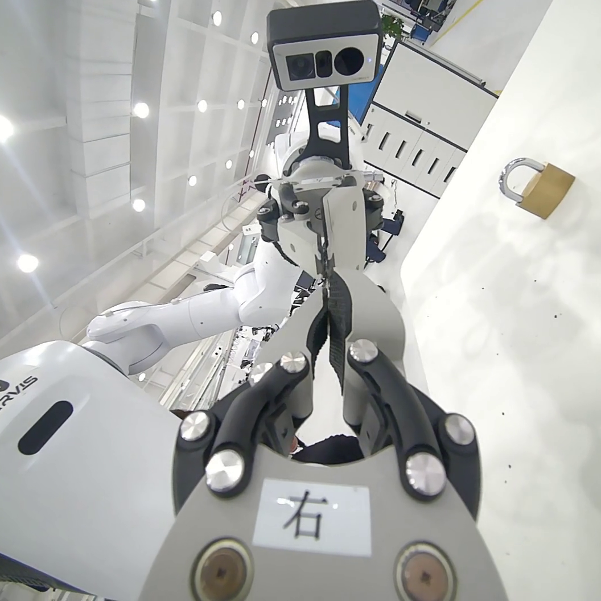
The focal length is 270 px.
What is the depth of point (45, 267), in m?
3.074
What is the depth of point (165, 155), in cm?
414.7
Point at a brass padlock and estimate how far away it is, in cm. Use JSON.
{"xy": [542, 191], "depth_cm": 25.0}
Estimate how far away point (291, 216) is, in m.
0.184
